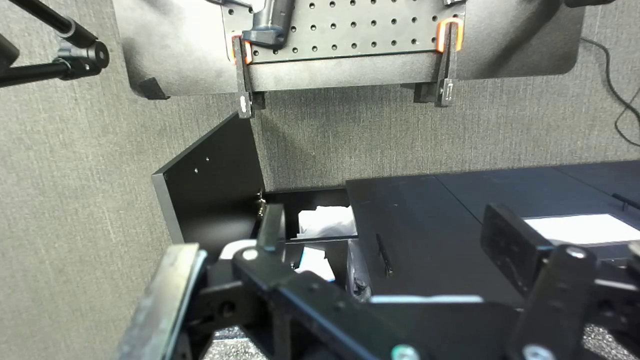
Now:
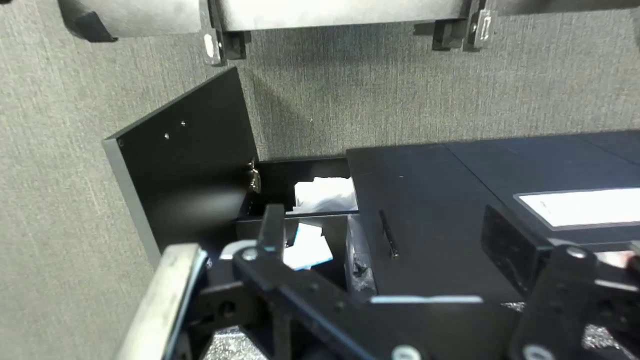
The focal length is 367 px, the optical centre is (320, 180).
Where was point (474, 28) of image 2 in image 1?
[441, 91]
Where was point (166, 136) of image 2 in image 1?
[195, 169]
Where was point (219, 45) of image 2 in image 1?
[250, 103]
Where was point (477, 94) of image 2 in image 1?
[464, 130]
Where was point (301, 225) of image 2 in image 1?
[306, 249]
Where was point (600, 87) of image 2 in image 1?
[574, 123]
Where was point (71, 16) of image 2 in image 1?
[136, 81]
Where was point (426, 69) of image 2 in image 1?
[416, 108]
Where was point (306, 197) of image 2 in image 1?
[309, 225]
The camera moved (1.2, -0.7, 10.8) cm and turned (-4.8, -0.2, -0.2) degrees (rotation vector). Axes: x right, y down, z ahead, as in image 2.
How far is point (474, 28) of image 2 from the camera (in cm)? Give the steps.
In image 1: (441, 91)
Lens distortion: small
Corrected for the turn = (441, 91) rotated by (4.8, 0.2, 0.2) degrees = (446, 58)
Shift in y = 58 - 28 = 30 px
Pixels from centre = 58 - 180 = -122 px
Depth = (focal length · move down - pixels from centre · move ahead) / shift = (367 · (-0.7) - (-122) · 10.8) / 30 = (-256.9 - (-1317.6)) / 30 = 1060.7 / 30 = 35.4 cm
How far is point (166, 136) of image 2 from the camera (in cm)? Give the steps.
In image 1: (195, 169)
Lens distortion: small
Corrected for the turn = (195, 169) rotated by (4.8, 0.2, 0.2) degrees = (196, 138)
Shift in x = 196 - 166 = 30 px
Pixels from centre = 196 - 320 = -124 px
Depth = (focal length · move right - pixels from centre · move ahead) / shift = (367 · 1.2 - (-124) · 10.8) / 30 = (440.4 - (-1339.2)) / 30 = 1779.6 / 30 = 59.3 cm
